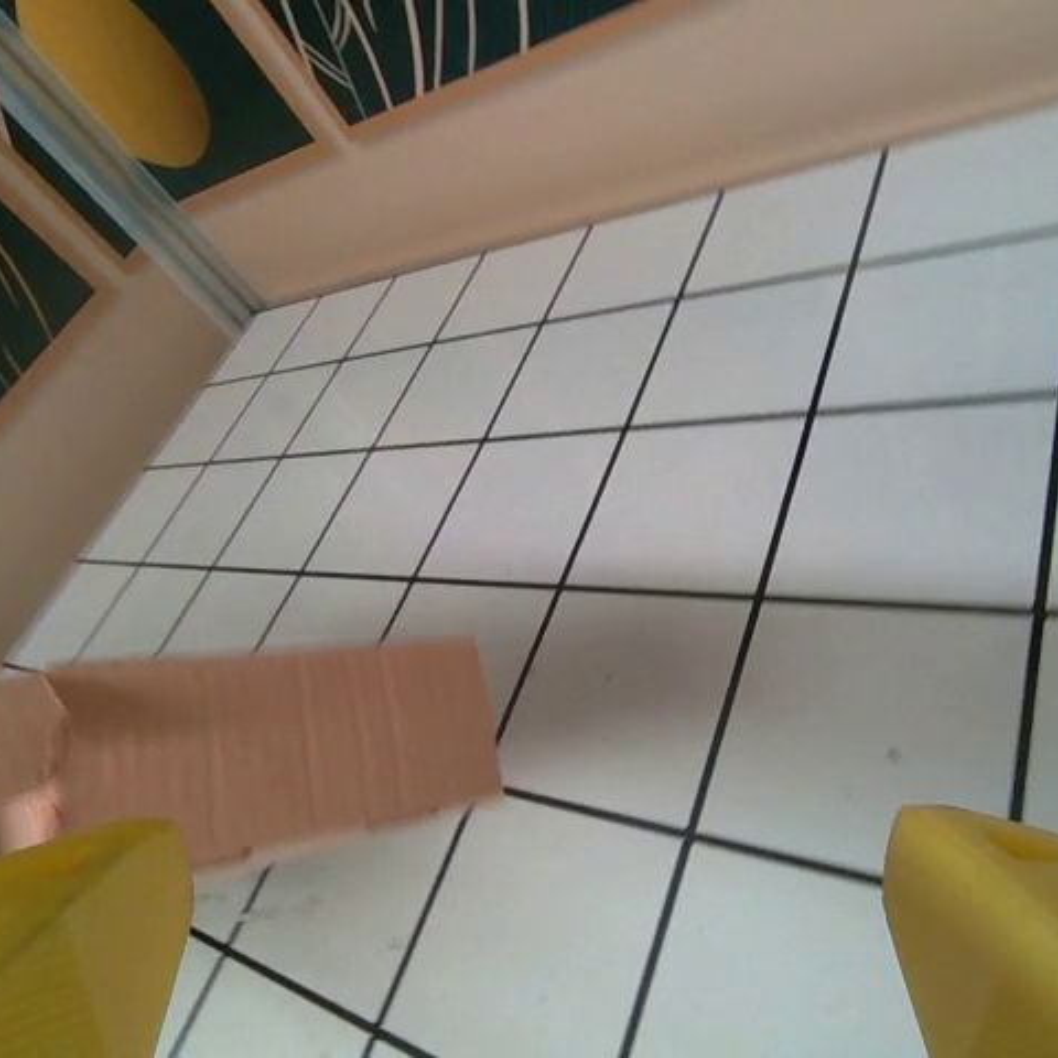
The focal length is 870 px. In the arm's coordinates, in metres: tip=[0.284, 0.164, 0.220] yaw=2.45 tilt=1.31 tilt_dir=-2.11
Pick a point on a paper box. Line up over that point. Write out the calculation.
Paper box: pixel (276, 754)
Where the gripper would land: below the image
Error right in the image ≈ -0.079 m
Error up in the image ≈ 0.056 m
Image right, in the arm's axes = (cos(yaw), sin(yaw)) = (cos(2.45), sin(2.45)) = (-0.770, 0.638)
Image up, in the arm's axes = (-sin(yaw), cos(yaw)) = (-0.638, -0.770)
Move = error right × image right + error up × image up = -0.079 × (-0.770, 0.638) + 0.056 × (-0.638, -0.770) = (0.025, -0.094) m
Goal = tip + move = (0.284, 0.164) + (0.025, -0.094) = (0.309, 0.070) m
Distance to move = √(0.025² + (-0.094)²) = 0.097 m
Lined up already (within 0.02 m)? 0.097 ≥ 0.02, so no
